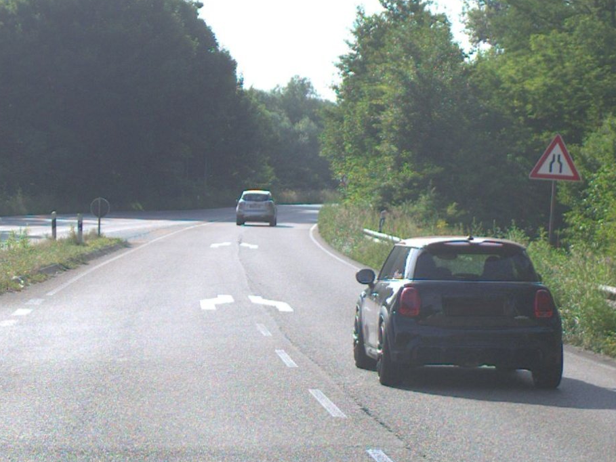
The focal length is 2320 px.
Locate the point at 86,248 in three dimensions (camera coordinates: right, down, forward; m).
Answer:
(-5.38, 0.44, 56.28)

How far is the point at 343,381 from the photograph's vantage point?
880 inches

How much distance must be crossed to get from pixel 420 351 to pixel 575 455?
17.2 feet

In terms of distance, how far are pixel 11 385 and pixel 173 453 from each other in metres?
5.87

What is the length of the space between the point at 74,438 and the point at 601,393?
7201 millimetres

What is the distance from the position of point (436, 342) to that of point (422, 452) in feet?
16.6

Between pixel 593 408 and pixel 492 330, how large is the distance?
1.40 m

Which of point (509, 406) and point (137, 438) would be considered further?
point (509, 406)

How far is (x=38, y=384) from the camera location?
21.2 m

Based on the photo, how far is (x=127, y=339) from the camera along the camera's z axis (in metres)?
28.4

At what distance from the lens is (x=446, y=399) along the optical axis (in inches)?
813

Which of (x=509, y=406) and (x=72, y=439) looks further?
(x=509, y=406)

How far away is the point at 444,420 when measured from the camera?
18386 mm

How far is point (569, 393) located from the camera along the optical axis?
21780mm

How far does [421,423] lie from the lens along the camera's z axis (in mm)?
18267

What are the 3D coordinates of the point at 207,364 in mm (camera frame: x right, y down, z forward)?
(-1050, 1376, 24172)

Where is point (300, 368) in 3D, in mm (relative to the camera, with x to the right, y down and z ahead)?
(-76, 1413, 24023)

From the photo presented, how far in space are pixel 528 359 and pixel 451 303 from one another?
34.1 inches

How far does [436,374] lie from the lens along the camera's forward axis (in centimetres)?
2113

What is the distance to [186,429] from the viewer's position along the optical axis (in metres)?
17.0
